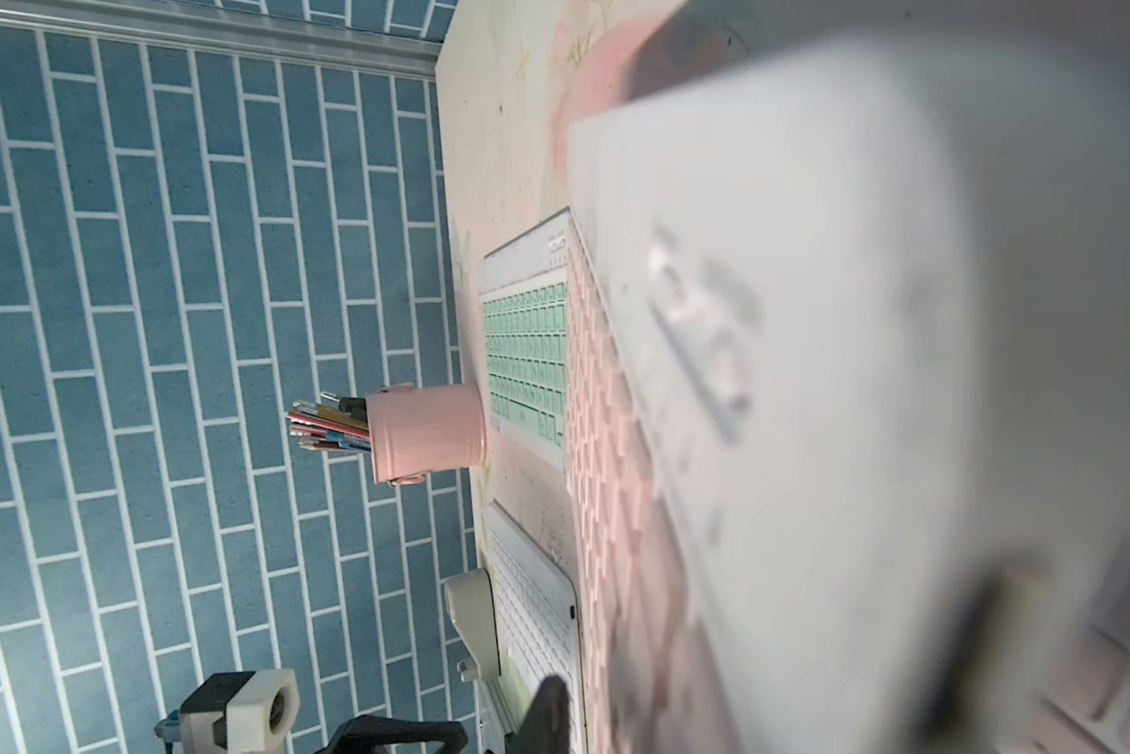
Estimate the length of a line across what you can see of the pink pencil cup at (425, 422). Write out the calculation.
True size ≈ 8.3 cm
Edge pixels: (422, 388), (431, 471)
Apparent size = sqrt((431 - 422)^2 + (471 - 388)^2) = 83 px
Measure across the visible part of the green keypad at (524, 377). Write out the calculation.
True size ≈ 9.8 cm
Edge pixels: (524, 292), (524, 427)
Apparent size = 427 - 292 = 135 px
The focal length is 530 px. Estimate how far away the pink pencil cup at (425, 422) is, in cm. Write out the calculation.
Distance from the camera = focal length * true size / apparent size = 530 * 8.3 / 83 = 53.0 cm
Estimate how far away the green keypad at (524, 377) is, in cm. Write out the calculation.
Distance from the camera = focal length * true size / apparent size = 530 * 9.8 / 135 = 38.5 cm
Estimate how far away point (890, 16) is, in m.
0.122
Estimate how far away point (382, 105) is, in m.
0.652
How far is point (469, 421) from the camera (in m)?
0.570
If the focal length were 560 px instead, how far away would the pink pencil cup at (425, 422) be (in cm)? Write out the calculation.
Distance from the camera = focal length * true size / apparent size = 560 * 8.3 / 83 = 56.0 cm
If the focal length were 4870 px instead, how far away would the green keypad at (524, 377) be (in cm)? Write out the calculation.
Distance from the camera = focal length * true size / apparent size = 4870 * 9.8 / 135 = 353.5 cm
